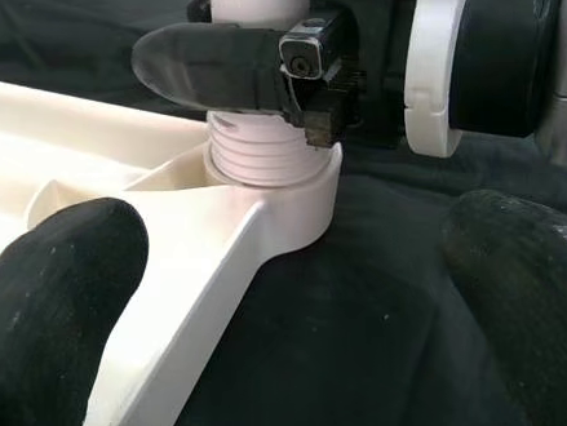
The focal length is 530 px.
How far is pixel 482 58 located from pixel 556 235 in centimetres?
6.6

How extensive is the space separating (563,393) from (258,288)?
128 mm

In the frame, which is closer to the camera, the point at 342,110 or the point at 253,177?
the point at 342,110

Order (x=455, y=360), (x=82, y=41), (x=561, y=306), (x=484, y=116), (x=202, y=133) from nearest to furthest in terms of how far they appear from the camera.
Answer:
1. (x=561, y=306)
2. (x=484, y=116)
3. (x=455, y=360)
4. (x=202, y=133)
5. (x=82, y=41)

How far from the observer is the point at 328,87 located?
0.497ft

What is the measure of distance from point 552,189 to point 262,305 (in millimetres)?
141

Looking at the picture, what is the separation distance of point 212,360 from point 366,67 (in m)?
0.101

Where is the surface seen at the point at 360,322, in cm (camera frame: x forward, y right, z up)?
(17.9, 2.6, -3.6)

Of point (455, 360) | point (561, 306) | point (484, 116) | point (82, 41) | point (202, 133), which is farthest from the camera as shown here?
point (82, 41)

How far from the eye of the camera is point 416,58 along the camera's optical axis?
131 millimetres

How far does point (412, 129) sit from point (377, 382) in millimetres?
77

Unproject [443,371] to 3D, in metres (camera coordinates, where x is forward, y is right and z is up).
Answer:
(0.166, 0.049, -0.048)

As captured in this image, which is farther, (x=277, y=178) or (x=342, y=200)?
(x=342, y=200)

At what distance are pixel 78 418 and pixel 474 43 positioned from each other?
11.7cm

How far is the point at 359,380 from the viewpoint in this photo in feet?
0.536

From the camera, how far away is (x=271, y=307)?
0.603ft

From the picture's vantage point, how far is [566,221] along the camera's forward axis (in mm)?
80

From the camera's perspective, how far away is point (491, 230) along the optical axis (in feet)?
0.284

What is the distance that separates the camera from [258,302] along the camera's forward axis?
0.185m

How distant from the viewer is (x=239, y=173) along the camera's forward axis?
18.9cm

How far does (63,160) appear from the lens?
233mm

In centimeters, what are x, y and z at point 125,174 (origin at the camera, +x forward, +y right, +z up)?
(22.7, -7.0, 1.7)
